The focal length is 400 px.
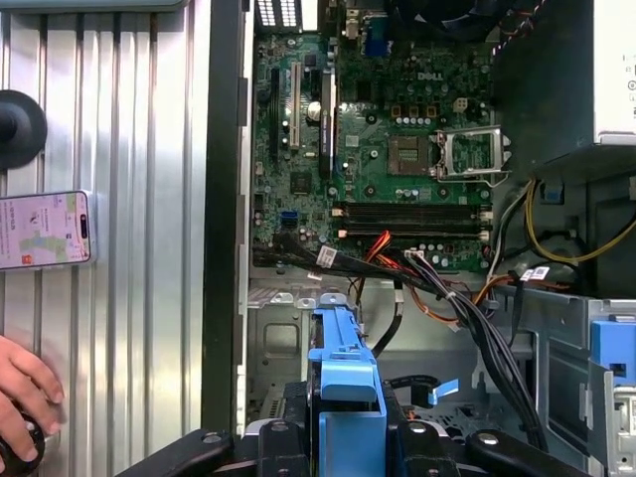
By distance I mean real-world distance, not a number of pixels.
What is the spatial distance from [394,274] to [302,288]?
105 mm

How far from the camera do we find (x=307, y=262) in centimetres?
34.1

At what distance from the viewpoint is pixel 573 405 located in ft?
0.893

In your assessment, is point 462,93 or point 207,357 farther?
point 462,93

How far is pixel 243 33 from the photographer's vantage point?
0.251 meters

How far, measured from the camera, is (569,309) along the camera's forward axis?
10.93 inches

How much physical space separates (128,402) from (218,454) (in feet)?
1.243

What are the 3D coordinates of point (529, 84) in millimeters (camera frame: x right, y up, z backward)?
(191, 141, -350)

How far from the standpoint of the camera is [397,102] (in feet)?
1.338

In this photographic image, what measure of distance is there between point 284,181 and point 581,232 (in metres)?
0.318

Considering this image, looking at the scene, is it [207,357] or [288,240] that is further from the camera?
[288,240]

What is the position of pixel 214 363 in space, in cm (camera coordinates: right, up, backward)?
(-6.3, -7.5, -24.3)

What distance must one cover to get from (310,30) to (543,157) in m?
0.260

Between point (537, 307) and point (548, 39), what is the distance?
8.72 inches

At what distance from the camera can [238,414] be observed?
0.249m

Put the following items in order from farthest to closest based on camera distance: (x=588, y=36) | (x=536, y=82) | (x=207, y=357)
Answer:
(x=536, y=82) → (x=588, y=36) → (x=207, y=357)

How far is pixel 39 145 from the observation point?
418mm

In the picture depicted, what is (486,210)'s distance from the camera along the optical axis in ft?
1.282

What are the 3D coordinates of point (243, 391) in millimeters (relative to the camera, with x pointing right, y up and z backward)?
(-46, -95, -251)

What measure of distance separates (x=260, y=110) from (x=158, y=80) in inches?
4.72

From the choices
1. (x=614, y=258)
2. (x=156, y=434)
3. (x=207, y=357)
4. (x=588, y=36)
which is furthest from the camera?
(x=156, y=434)

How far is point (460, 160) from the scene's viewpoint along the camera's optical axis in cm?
40.6

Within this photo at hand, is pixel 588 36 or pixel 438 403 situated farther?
pixel 438 403
